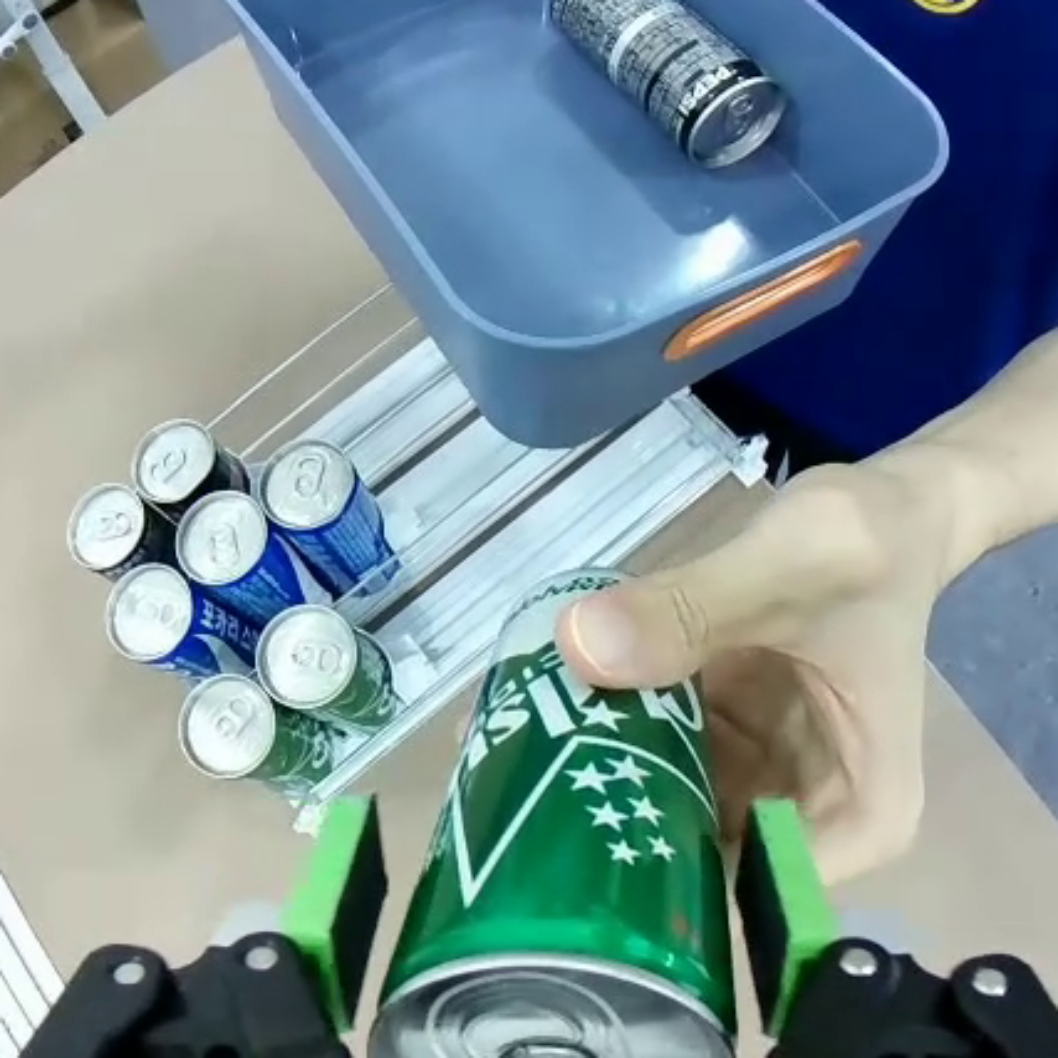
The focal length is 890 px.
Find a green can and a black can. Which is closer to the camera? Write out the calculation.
Green can: at (236, 734), depth ≈ 41.7 cm
Black can: at (699, 85), depth ≈ 31.4 cm
Depths: 31.4 < 41.7
Closer to the camera: black can
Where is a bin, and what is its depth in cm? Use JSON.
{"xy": [588, 271], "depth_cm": 34.6}
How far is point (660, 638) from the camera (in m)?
0.177
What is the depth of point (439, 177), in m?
0.354
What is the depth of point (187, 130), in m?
0.705
